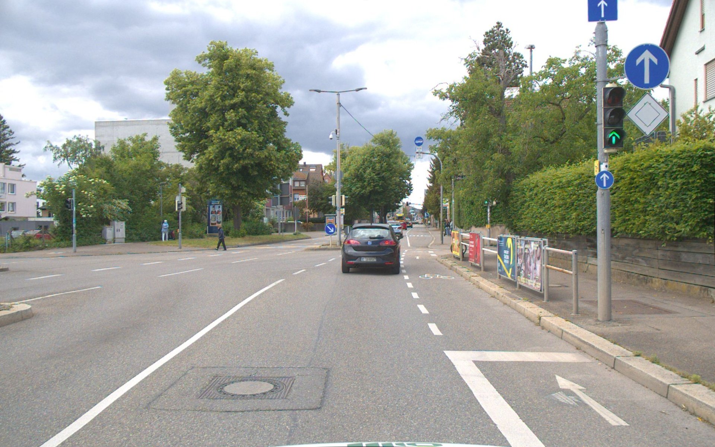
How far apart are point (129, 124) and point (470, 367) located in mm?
66464

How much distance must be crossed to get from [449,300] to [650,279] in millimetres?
4328

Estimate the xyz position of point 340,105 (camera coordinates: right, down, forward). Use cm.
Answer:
(-135, -645, 3567)

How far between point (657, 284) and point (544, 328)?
15.1 ft

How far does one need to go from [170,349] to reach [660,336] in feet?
19.6

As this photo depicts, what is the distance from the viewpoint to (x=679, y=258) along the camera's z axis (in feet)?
37.5

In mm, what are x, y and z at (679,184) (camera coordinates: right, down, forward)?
(5621, -601, 10683)

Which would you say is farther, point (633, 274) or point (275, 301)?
point (633, 274)

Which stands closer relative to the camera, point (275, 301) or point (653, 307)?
point (653, 307)

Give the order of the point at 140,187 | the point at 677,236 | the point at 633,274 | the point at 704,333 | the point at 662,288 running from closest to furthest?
the point at 704,333
the point at 677,236
the point at 662,288
the point at 633,274
the point at 140,187

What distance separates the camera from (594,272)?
51.1 feet

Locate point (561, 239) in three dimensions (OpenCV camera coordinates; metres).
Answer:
(6.04, 0.56, 18.30)

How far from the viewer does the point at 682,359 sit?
6281mm

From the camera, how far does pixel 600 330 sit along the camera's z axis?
26.3ft

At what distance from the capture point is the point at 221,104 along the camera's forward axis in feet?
147

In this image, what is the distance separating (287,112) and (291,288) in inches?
1462

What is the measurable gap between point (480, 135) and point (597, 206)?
351 inches

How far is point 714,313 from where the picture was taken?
8.89m

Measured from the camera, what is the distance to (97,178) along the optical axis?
1468 inches

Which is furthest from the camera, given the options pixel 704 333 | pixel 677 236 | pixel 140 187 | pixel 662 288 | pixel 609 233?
pixel 140 187

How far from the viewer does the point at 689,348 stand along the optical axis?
6.75 metres

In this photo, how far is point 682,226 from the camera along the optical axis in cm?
1039

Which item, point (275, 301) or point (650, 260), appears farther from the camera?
point (650, 260)
